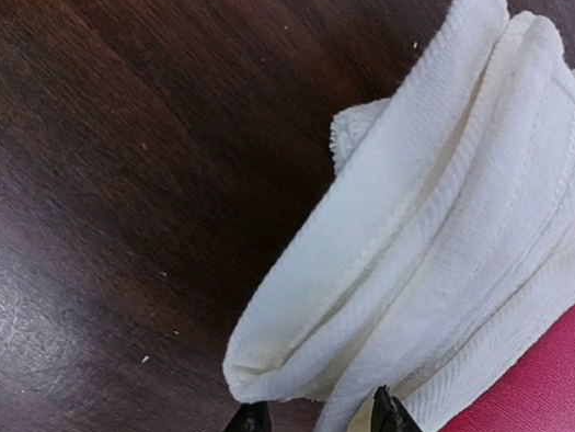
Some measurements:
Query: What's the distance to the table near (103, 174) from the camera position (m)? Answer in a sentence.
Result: The distance between the lens and the table near (103, 174) is 0.081 m.
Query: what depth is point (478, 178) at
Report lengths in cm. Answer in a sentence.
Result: Relative to the camera, point (478, 178) sits at a depth of 7.5 cm.
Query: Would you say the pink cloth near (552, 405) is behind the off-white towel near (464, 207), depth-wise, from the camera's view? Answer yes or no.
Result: Yes.
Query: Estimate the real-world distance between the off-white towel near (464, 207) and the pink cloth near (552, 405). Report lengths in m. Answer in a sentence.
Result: Measured point to point, the off-white towel near (464, 207) and the pink cloth near (552, 405) are 0.102 m apart.
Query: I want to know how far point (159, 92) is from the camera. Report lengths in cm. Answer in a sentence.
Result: The estimated depth of point (159, 92) from the camera is 8.0 cm.
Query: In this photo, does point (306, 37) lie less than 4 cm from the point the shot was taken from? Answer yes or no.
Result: No.
